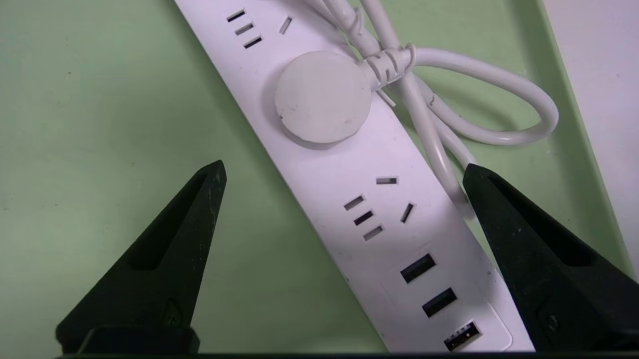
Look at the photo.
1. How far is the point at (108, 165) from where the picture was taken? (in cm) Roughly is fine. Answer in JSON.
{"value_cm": 14}
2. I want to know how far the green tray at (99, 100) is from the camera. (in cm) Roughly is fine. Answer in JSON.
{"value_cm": 15}
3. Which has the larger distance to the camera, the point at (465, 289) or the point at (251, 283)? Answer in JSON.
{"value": "point at (251, 283)"}
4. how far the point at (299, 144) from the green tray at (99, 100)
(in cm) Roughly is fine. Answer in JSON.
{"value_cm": 10}
